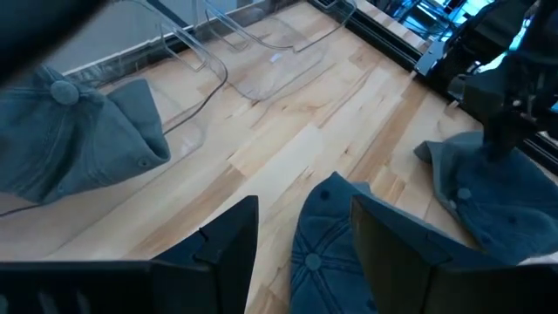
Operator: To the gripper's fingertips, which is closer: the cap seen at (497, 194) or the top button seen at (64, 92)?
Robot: top button
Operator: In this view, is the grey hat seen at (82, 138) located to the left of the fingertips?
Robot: Yes.
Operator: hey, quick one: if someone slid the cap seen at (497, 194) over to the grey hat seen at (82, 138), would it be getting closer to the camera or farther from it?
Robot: closer
